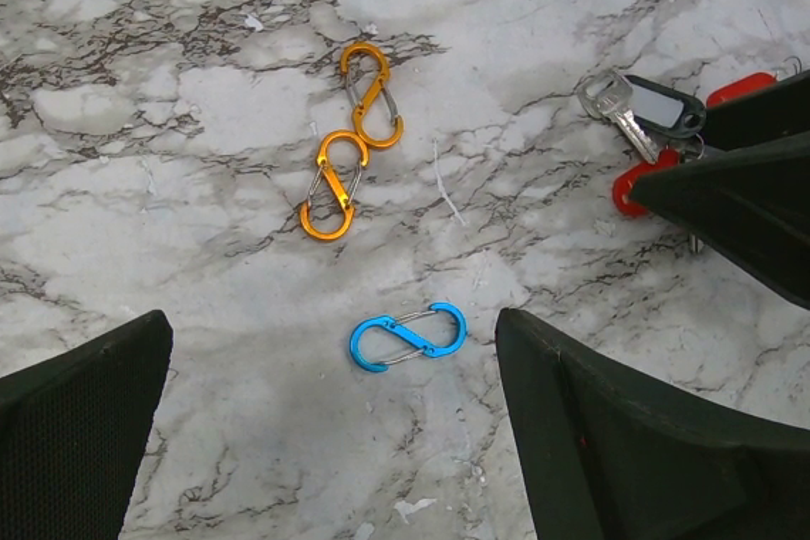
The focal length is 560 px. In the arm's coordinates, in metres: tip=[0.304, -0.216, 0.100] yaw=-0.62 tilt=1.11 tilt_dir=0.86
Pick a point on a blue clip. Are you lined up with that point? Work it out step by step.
Blue clip: at (427, 348)
Going straight down, the gripper lands at: (303, 343)
Offset right in the picture ≈ 0.052 m
Offset up in the picture ≈ -0.002 m
Picture right, in the arm's axes = (cos(yaw), sin(yaw)) = (cos(-0.62), sin(-0.62)) = (0.814, -0.581)
Picture up, in the arm's axes = (-sin(yaw), cos(yaw)) = (0.581, 0.814)
Move = offset right · picture right + offset up · picture up = 0.052 · (0.814, -0.581) + (-0.002) · (0.581, 0.814) = (0.041, -0.032) m
Target = tip + move = (0.304, -0.216) + (0.041, -0.032) = (0.345, -0.248) m
Distance to move = √(0.041² + (-0.032)²) = 0.052 m
Lined up (within 0.02 m)? 0.052 ≥ 0.02, so no
